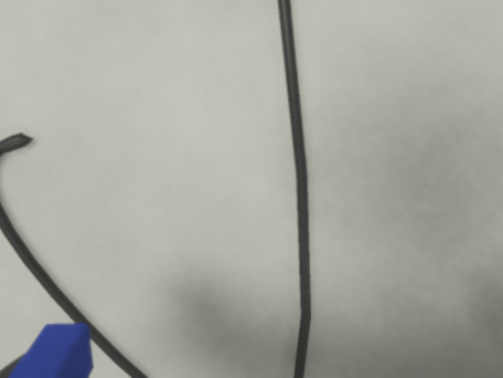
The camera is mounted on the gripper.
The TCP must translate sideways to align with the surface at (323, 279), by 1.0cm to the right.
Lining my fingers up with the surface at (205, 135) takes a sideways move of 2.4cm to the left.
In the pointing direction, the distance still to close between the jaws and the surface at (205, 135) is 5.2cm.
